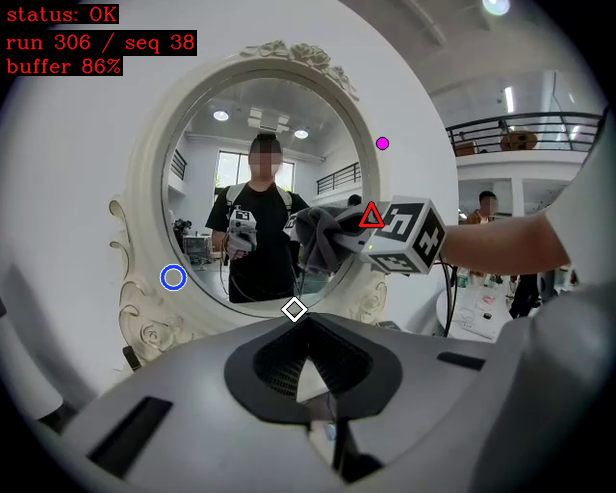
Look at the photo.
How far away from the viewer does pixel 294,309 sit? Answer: 320 millimeters
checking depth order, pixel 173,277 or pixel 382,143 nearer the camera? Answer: pixel 173,277
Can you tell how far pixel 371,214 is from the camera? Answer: 234 millimeters
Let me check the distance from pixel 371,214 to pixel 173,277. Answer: 335 millimeters
